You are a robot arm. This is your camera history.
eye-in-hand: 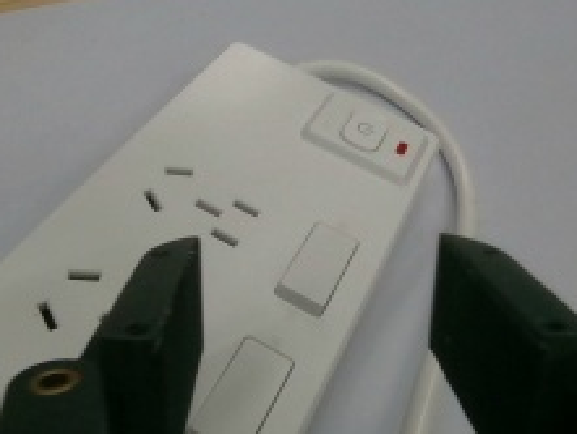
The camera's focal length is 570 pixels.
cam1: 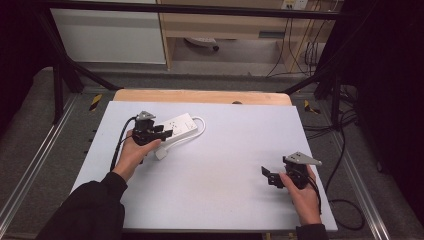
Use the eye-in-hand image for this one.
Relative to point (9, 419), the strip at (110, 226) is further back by 93 mm.
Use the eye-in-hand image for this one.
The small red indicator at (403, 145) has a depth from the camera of 195 mm.
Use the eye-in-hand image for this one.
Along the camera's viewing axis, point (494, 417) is 81 mm out.
